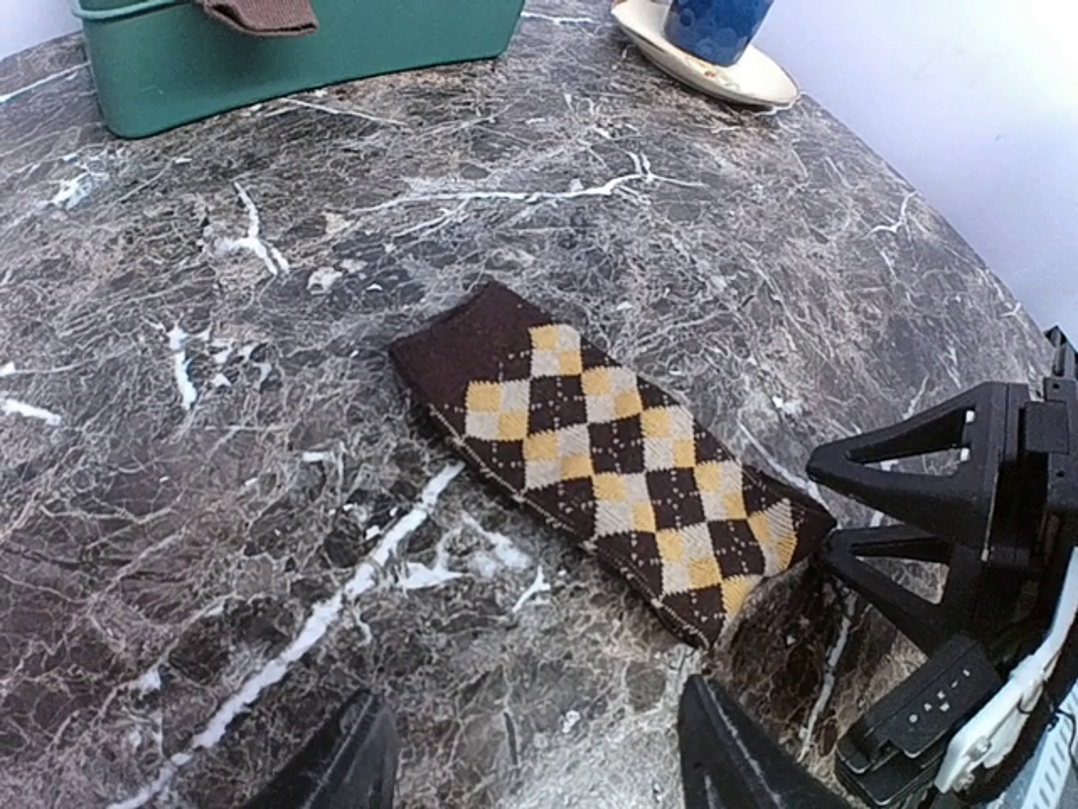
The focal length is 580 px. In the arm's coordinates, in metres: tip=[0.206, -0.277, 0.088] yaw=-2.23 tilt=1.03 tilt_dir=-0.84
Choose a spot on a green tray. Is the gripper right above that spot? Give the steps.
Green tray: at (170, 66)
Going straight down, the gripper lands at: (464, 725)
Offset right in the picture ≈ -0.179 m
Offset up in the picture ≈ 0.261 m
Picture right, in the arm's axes = (cos(yaw), sin(yaw)) = (cos(-2.23), sin(-2.23)) = (-0.612, -0.790)
Picture up, in the arm's axes = (-sin(yaw), cos(yaw)) = (0.790, -0.612)
Move = offset right × picture right + offset up × picture up = -0.179 × (-0.612, -0.790) + 0.261 × (0.790, -0.612) = (0.316, -0.018) m
Target = tip + move = (0.206, -0.277) + (0.316, -0.018) = (0.522, -0.295) m
Length of the move = √(0.316² + (-0.018)²) = 0.317 m
Lined up (within 0.02 m)? 0.317 ≥ 0.02, so no
